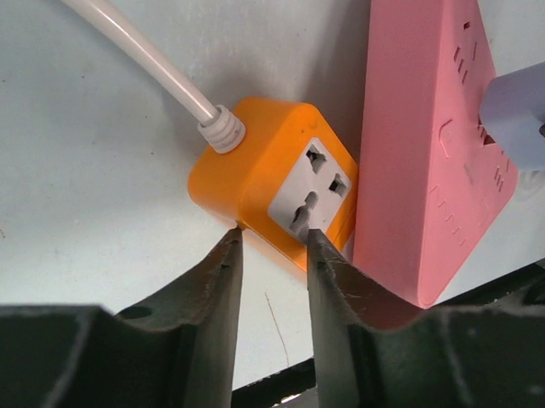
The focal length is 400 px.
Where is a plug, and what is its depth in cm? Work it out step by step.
Pixel: (278, 185)
Edges: (255, 233), (324, 119)
Apparent span = sqrt((324 - 255)**2 + (233 - 119)**2) = 133 px
True span ~ 4.7 cm
Distance from the camera = focal length * true span / apparent span = 400 * 4.7 / 133 = 14.1 cm
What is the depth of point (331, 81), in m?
0.172
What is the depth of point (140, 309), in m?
0.076
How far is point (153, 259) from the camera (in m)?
0.168
